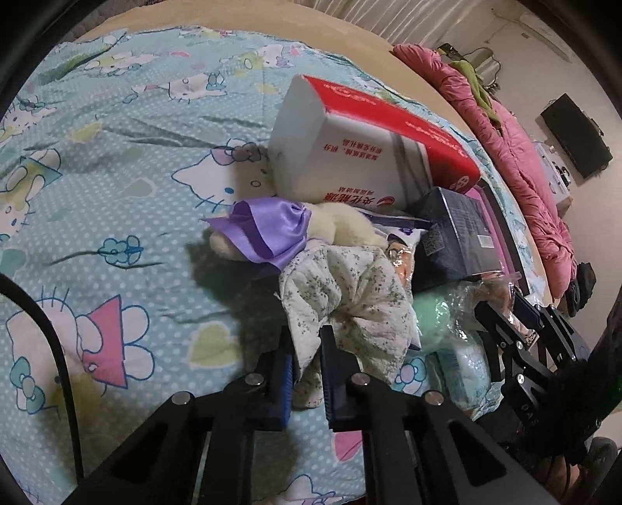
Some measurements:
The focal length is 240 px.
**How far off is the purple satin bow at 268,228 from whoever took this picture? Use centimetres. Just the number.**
10.6

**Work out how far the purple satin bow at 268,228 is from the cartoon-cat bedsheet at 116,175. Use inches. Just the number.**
5.3

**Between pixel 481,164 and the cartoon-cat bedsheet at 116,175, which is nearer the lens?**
cartoon-cat bedsheet at 116,175

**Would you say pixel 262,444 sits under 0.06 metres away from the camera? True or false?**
False

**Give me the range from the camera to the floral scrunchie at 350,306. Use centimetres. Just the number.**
12.1

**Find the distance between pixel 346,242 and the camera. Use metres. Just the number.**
0.134

